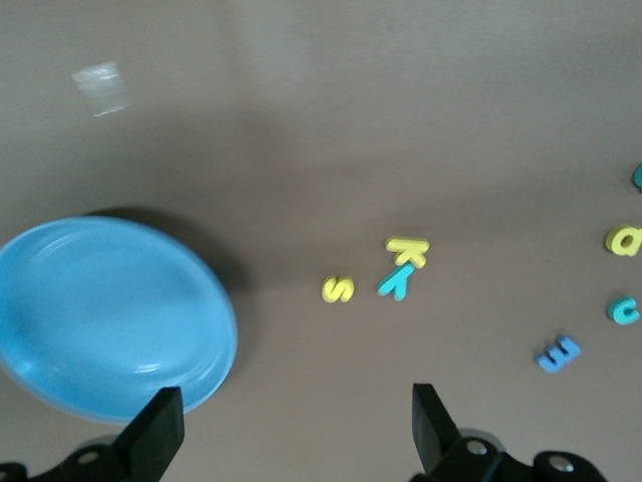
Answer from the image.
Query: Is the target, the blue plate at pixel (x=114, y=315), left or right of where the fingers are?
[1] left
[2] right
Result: [1]
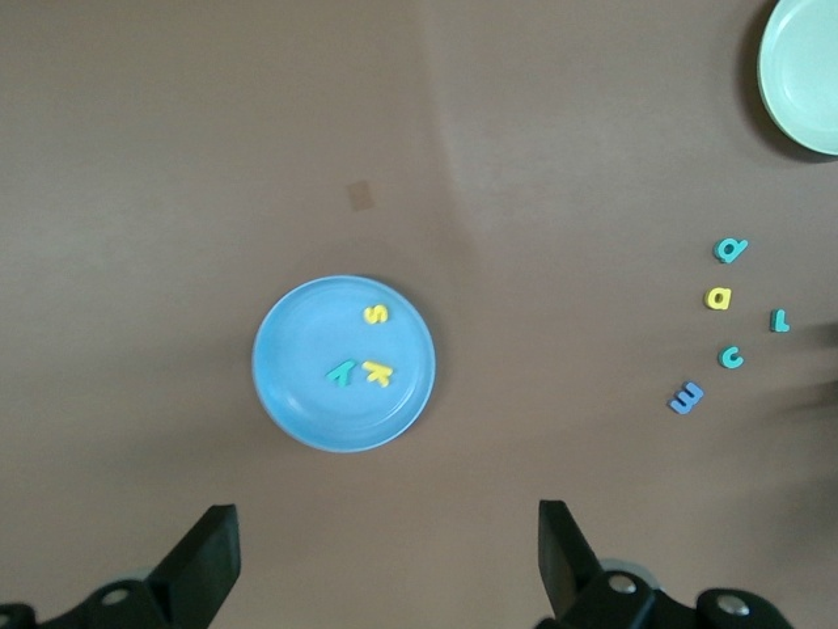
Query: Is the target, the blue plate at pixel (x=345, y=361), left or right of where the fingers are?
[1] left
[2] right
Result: [1]
